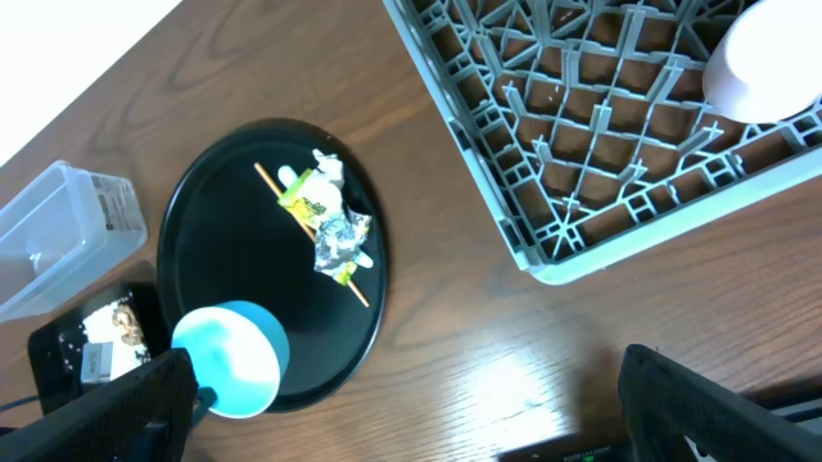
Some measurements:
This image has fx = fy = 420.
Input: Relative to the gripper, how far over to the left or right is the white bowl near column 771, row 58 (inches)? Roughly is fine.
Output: 9 in right, approximately.
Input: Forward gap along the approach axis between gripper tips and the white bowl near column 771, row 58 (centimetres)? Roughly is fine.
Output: The white bowl near column 771, row 58 is 21 cm ahead.
